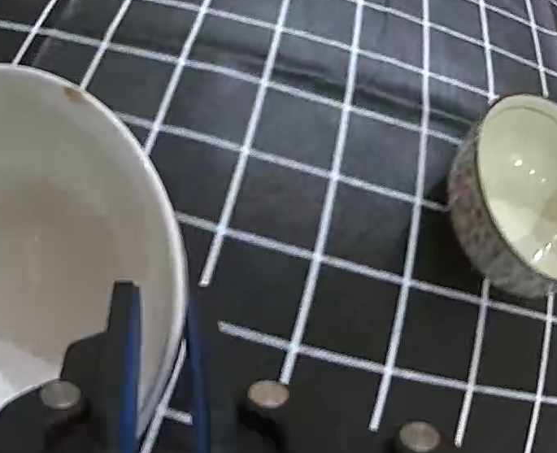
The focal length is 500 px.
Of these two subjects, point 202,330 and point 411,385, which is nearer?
point 202,330

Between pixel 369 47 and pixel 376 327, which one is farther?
pixel 369 47

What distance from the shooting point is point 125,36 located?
0.272m

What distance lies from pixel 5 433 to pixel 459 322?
0.230m

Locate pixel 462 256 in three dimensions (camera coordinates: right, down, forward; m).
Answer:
(0.102, 0.018, 0.261)

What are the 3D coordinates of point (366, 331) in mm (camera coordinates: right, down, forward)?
(44, 51, 238)

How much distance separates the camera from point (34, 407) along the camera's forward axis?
7.2cm

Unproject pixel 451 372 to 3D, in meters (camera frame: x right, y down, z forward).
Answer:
(0.091, 0.075, 0.238)

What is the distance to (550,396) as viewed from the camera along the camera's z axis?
0.243 metres

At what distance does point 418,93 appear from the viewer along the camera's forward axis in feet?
0.962

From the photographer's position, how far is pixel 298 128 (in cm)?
27.0

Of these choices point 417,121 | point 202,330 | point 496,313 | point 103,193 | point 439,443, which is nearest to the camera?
point 439,443

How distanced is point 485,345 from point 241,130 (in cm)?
17.6

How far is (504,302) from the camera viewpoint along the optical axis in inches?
10.11

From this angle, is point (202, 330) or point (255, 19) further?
point (255, 19)

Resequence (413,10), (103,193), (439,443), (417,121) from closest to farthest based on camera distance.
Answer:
(439,443) → (103,193) → (417,121) → (413,10)

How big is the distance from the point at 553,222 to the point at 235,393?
0.250 meters

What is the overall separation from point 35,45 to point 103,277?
196mm

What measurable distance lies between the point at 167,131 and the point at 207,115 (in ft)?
0.078

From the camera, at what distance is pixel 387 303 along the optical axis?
0.245 metres

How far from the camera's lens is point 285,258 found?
9.60 inches

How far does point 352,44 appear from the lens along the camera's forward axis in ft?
0.978

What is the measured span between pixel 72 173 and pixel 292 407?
0.302 feet
